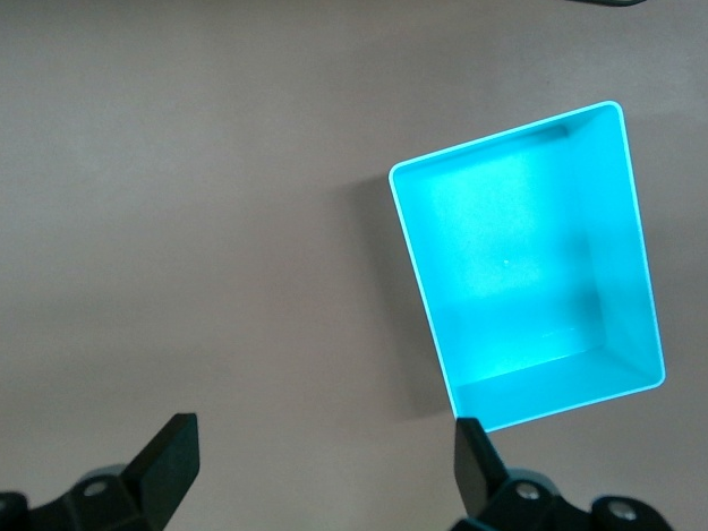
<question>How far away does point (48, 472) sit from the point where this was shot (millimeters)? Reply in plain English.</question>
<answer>628 mm or so.</answer>
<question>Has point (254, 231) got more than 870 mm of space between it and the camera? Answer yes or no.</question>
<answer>no</answer>
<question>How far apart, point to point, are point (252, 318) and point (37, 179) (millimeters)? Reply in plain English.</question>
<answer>Around 317 mm.</answer>
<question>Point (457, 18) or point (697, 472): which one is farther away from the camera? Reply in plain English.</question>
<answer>Point (697, 472).</answer>
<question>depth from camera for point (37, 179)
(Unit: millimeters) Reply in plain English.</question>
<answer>Estimated at 548 mm.</answer>
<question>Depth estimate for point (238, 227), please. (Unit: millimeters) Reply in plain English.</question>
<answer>Somewhere near 557 mm.</answer>
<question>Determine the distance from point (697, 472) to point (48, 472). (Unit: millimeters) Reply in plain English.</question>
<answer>930 mm</answer>
